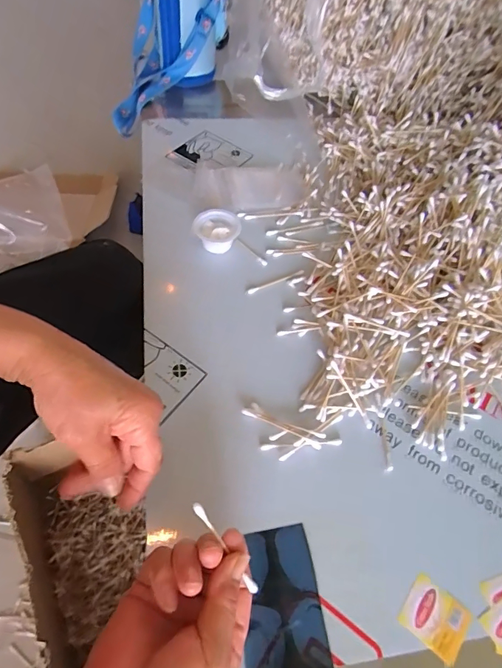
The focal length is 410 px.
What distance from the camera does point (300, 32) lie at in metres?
0.577

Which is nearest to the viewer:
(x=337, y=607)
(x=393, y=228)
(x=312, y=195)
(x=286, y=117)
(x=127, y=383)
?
(x=127, y=383)

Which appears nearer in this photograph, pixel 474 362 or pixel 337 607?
pixel 337 607

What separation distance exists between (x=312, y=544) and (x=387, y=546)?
0.060 meters

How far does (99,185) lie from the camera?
1167 millimetres

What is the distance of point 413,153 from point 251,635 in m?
0.542

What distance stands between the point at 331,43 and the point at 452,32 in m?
0.170

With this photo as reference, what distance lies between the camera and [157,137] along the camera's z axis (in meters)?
0.592

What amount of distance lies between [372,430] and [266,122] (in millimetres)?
494

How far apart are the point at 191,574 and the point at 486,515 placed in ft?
0.843

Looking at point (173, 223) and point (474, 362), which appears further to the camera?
point (173, 223)

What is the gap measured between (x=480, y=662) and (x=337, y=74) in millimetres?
688

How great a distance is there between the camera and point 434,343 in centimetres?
42.8

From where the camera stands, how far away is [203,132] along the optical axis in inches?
24.05

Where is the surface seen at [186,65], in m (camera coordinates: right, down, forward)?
(-0.102, -0.425, 0.629)

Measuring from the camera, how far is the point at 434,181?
0.486 m

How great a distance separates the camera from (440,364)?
421 millimetres

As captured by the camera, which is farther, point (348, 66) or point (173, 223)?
point (348, 66)

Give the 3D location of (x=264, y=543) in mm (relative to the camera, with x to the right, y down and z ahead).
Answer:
(11, 163, 336)

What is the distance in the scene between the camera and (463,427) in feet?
1.309

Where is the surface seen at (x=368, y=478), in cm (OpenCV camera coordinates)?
(10.2, 12.4, 36.8)

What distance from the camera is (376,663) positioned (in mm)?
303

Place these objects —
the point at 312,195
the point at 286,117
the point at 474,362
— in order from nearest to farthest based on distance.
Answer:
the point at 474,362 → the point at 312,195 → the point at 286,117
